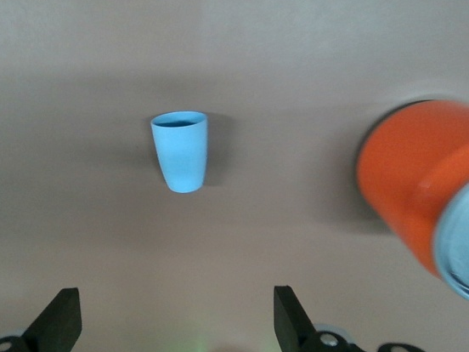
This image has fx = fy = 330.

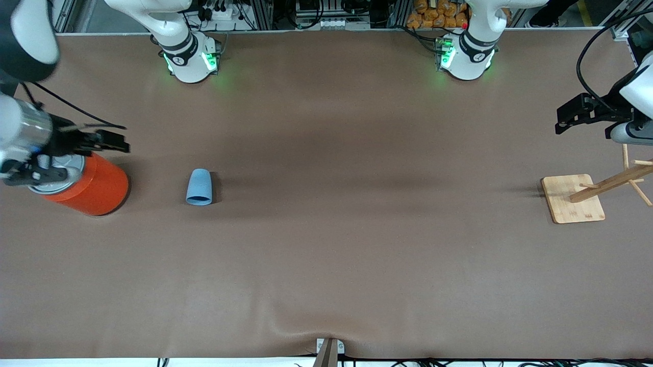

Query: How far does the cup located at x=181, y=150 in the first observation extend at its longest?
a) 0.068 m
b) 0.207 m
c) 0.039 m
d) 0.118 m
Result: d
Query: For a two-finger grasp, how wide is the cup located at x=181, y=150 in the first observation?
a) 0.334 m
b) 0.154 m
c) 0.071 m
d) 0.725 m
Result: c
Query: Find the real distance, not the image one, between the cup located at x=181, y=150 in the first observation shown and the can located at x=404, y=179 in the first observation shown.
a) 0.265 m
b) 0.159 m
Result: a
